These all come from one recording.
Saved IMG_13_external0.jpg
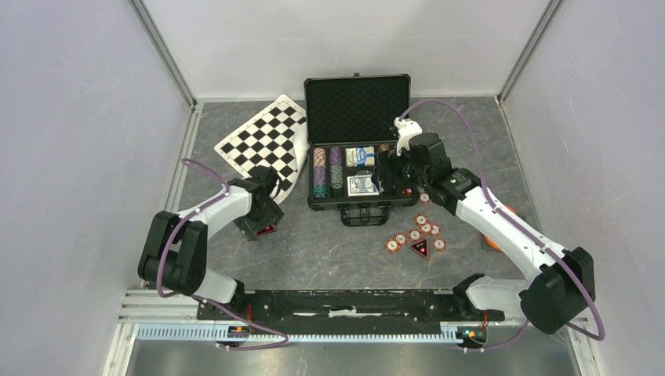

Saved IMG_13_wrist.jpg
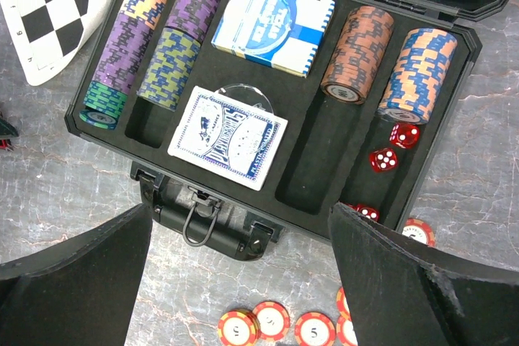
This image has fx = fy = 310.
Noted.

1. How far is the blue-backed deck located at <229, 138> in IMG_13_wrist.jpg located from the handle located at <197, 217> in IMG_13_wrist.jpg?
About 0.096 meters
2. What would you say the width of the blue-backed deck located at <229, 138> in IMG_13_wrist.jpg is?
About 0.090 meters
